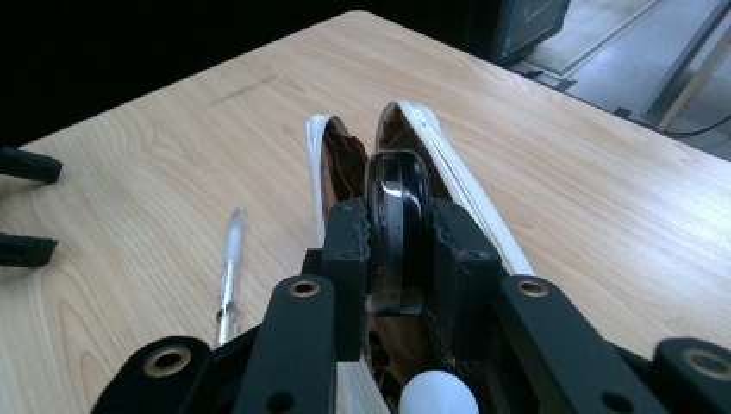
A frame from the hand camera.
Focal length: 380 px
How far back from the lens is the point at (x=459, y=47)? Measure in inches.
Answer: About 54.5 inches.
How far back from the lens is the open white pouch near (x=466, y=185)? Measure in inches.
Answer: About 6.6 inches.
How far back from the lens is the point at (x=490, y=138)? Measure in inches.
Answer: About 13.9 inches.
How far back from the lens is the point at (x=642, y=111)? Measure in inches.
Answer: About 56.2 inches.
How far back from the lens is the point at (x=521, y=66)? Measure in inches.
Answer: About 65.5 inches.
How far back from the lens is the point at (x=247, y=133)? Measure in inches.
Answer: About 14.6 inches.
